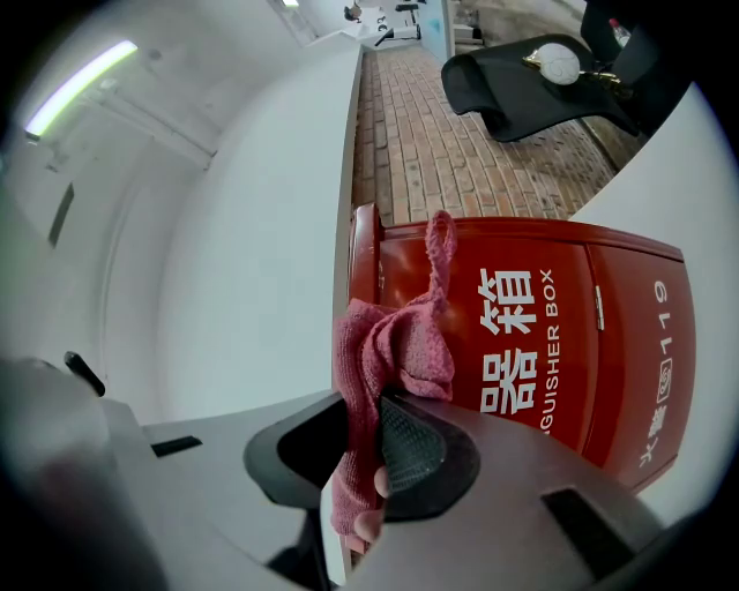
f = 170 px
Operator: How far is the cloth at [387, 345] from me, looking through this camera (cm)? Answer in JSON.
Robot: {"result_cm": 9.8}
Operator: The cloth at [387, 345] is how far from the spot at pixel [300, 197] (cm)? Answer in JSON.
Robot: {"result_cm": 59.0}
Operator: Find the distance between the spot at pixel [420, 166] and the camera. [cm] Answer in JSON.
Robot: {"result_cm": 52.8}
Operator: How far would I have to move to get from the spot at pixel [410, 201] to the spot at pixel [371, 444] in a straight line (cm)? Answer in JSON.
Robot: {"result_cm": 62.4}
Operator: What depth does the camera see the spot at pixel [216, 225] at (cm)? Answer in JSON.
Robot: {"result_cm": 68.0}
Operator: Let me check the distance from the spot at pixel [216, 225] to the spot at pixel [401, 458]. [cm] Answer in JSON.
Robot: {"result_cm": 109.5}
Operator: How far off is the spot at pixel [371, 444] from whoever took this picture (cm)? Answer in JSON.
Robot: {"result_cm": 9.0}
